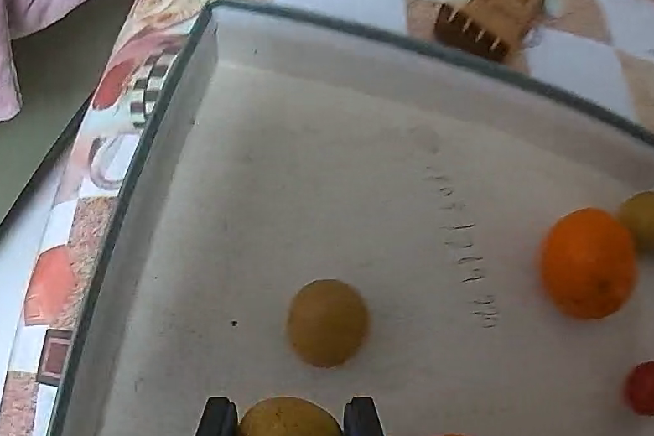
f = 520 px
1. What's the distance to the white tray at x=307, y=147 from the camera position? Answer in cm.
18 centimetres.
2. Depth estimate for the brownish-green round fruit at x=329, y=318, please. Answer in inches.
6 inches.
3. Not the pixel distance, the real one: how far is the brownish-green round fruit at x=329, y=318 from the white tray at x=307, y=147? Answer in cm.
7 centimetres.
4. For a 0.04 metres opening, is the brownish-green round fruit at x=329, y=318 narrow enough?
Yes.
